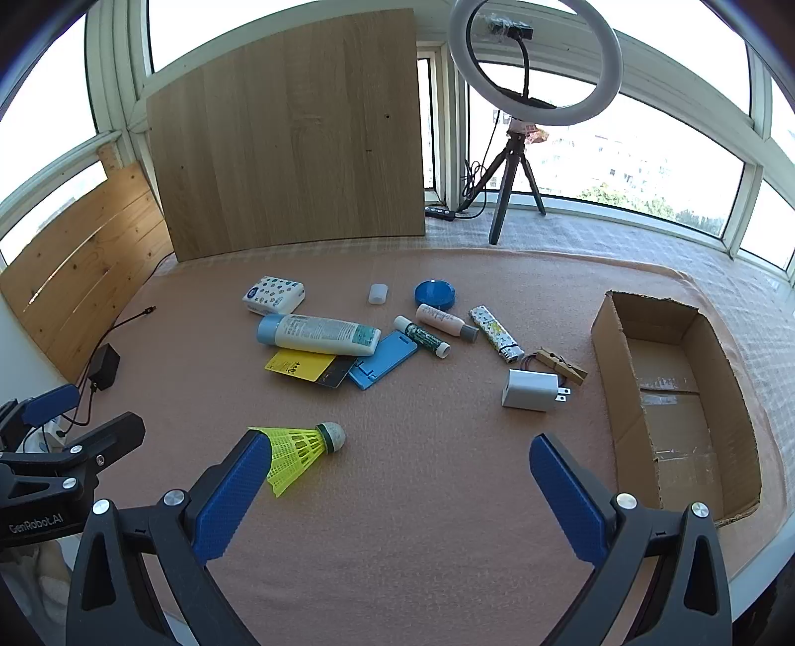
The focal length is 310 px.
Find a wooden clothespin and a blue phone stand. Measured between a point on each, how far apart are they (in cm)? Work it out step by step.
Wooden clothespin: pixel (562, 365), depth ≈ 28.2 cm
Blue phone stand: pixel (383, 361), depth ≈ 31.7 cm
Difference in the image plane ≈ 18.3 cm
Depth difference = 31.7 - 28.2 = 3.5 cm
Straight-line distance = √(difference in the image plane² + depth difference²) = √(18.3² + 3.5²) = 18.6 cm
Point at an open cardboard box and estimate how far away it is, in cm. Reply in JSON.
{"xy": [626, 398], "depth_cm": 21.4}
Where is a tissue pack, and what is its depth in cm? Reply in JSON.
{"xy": [274, 294], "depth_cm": 37.0}
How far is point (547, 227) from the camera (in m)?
0.51
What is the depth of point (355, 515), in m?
0.22
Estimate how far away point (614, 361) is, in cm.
24.7
